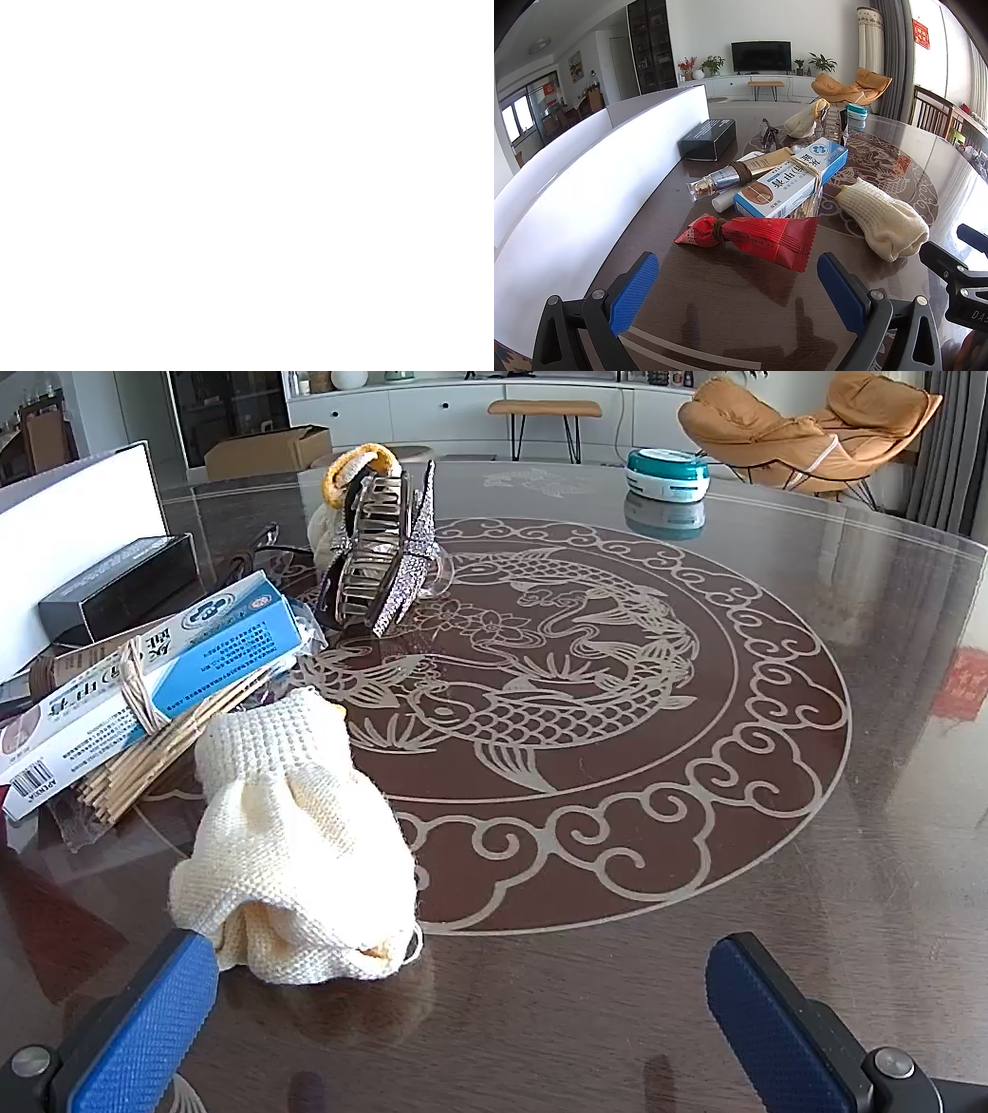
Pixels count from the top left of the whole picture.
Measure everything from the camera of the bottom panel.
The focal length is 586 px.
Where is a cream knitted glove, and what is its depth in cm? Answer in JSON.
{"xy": [298, 846], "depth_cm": 12.8}
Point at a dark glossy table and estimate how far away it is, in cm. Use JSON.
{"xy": [876, 876], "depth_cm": 15.5}
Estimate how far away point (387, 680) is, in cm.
25.3
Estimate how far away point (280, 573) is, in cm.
36.0
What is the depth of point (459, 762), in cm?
21.0
